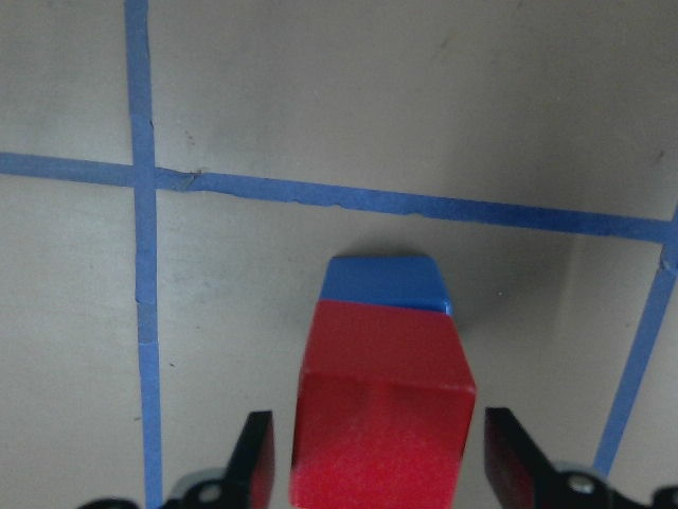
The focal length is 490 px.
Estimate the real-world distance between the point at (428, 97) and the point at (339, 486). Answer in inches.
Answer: 5.9 in
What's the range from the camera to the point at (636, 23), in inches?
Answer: 7.5 in
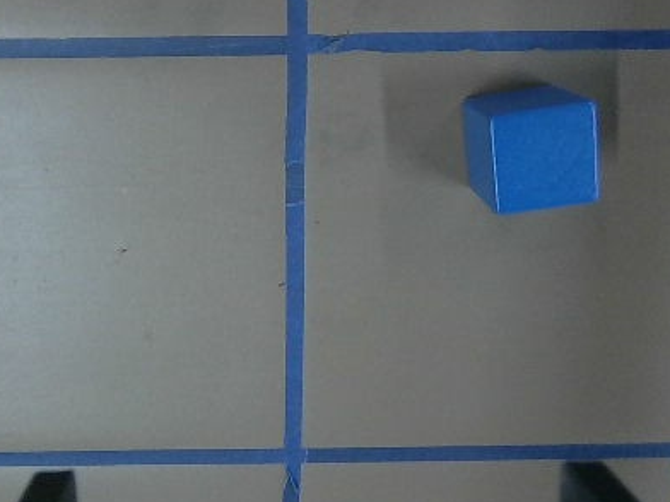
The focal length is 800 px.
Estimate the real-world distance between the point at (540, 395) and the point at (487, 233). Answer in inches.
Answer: 4.2 in
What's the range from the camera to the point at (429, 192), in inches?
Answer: 17.0 in
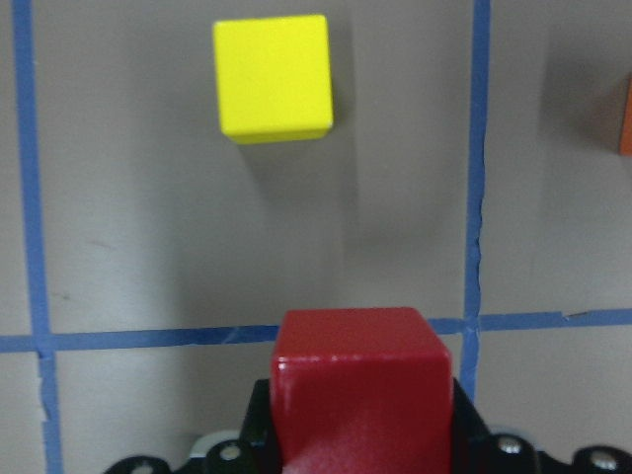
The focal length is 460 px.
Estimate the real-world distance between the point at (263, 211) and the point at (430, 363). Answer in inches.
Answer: 5.9 in
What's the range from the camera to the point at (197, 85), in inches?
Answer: 9.7 in
